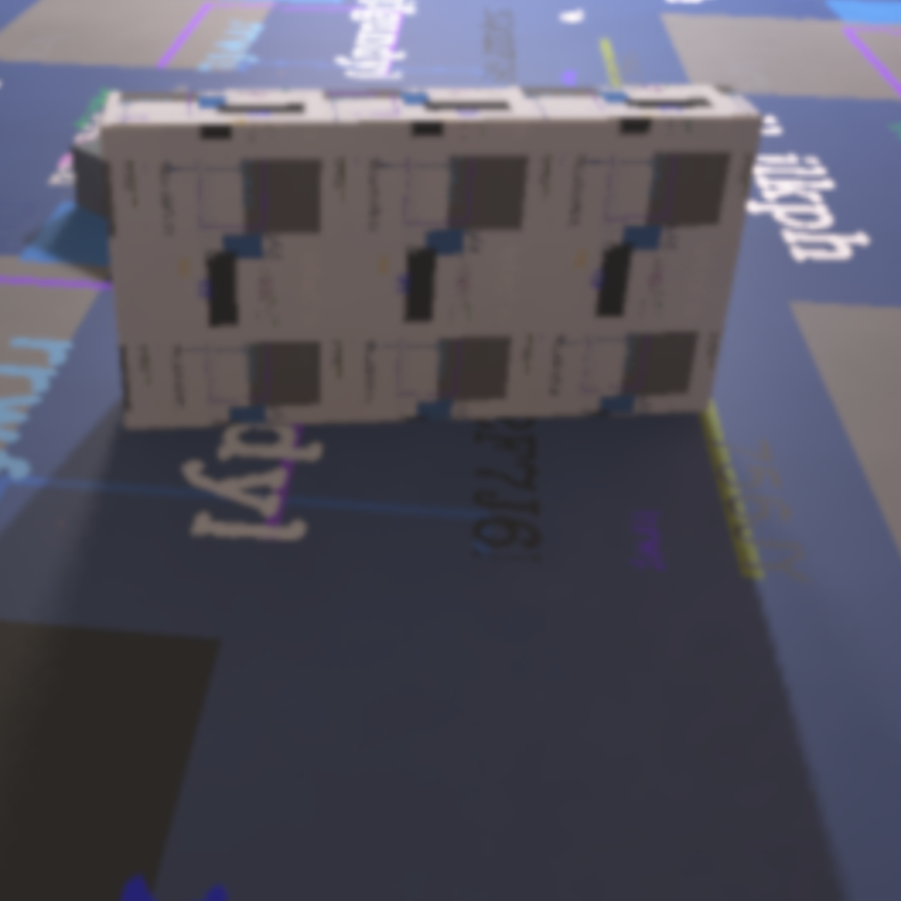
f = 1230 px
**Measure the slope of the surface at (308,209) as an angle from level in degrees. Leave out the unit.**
90

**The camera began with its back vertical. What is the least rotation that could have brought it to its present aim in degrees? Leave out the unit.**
34

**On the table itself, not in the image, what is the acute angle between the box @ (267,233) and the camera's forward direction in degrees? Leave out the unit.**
79

